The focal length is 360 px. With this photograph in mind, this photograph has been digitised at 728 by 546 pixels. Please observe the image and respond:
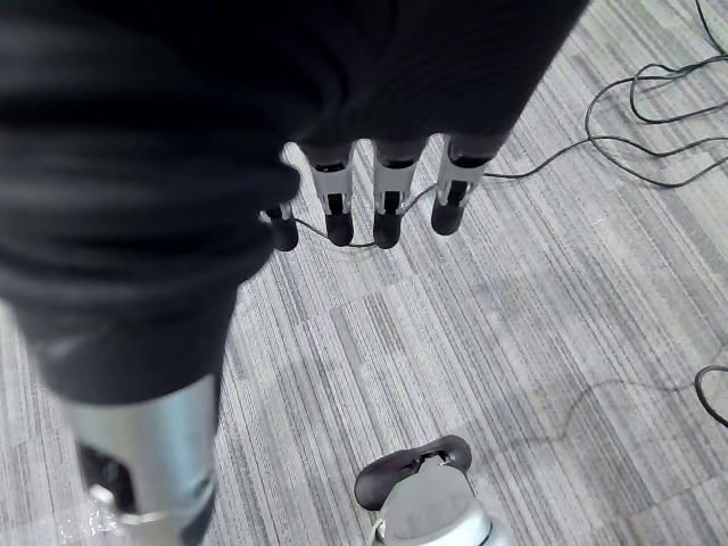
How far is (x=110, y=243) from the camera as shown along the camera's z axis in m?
0.066

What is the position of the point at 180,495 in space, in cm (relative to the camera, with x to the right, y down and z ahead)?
(-6.4, 7.9, 13.8)

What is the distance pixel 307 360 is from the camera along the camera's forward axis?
619 millimetres

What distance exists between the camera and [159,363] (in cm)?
8.0

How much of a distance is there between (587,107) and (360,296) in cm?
59.3

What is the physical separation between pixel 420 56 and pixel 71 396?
110 mm

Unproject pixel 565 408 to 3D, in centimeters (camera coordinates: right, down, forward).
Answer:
(34.9, 19.0, 57.0)

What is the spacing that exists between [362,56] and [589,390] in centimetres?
66.4

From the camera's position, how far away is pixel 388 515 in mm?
325

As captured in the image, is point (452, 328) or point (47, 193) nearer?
point (47, 193)

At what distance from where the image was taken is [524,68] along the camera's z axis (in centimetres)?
8.9

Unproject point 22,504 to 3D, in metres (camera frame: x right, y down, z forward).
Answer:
(-0.576, 0.381, 0.621)

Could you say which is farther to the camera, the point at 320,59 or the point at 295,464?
the point at 295,464

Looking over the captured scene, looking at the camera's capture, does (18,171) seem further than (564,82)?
No

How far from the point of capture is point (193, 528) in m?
0.152

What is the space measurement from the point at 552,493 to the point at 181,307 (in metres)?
0.655

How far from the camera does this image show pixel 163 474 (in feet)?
0.425

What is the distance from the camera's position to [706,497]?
517 mm

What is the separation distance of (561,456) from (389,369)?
29.2 cm

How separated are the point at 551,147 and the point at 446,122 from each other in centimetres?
73.6

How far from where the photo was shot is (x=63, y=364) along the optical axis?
0.076m
